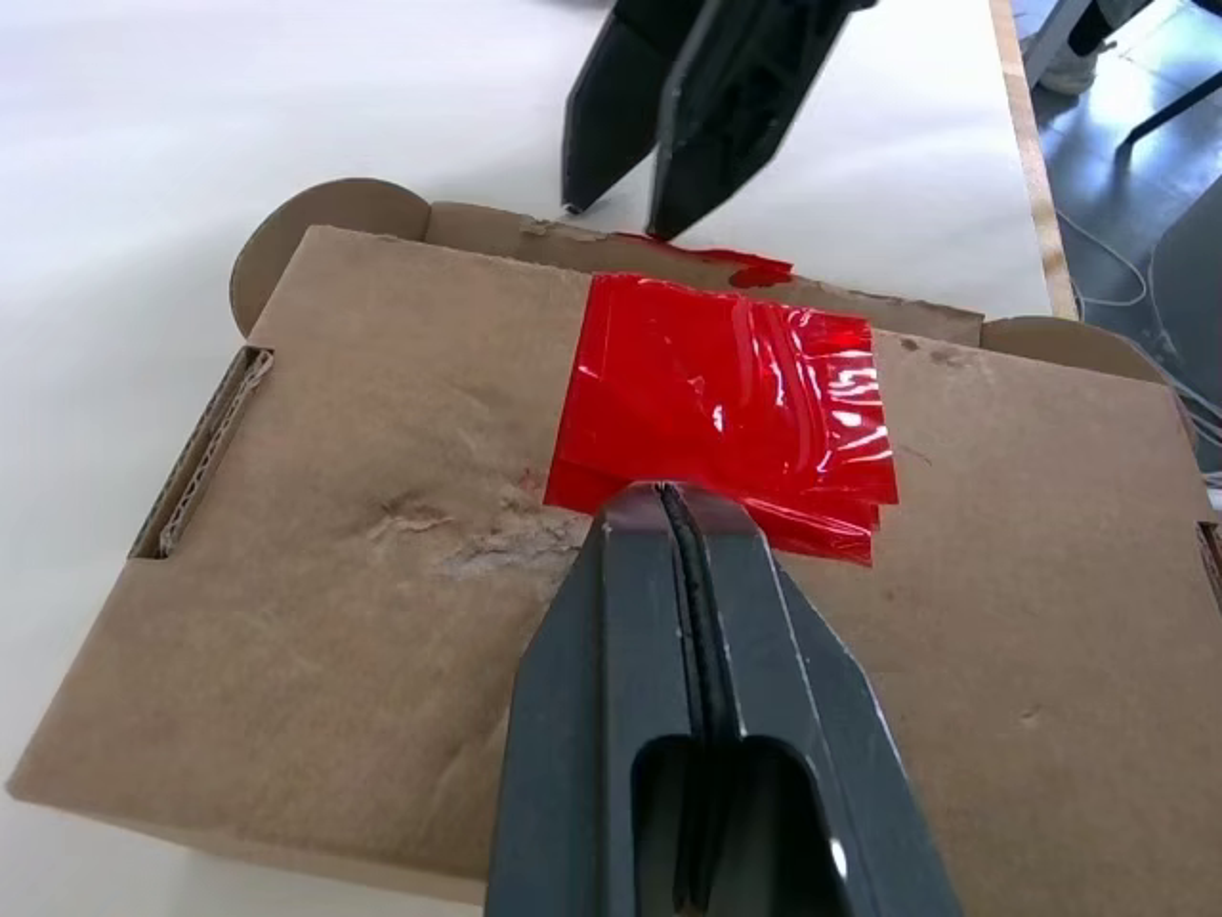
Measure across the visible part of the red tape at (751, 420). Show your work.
Physical size ≈ 4.9 cm
Opposite edges: (570, 387), (891, 446)
Size in the image = √((891 - 570)² + (446 - 387)²) = 326 px
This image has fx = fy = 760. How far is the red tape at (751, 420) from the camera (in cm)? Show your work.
Distance = focal length × physical size / size in the image = 760 × 4.9 / 326 = 11.4 cm
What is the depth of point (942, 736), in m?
0.093
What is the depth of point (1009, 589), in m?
0.105
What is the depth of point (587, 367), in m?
0.115
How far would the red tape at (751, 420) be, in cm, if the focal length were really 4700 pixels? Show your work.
Distance = focal length × physical size / size in the image = 4700 × 4.9 / 326 = 70.6 cm
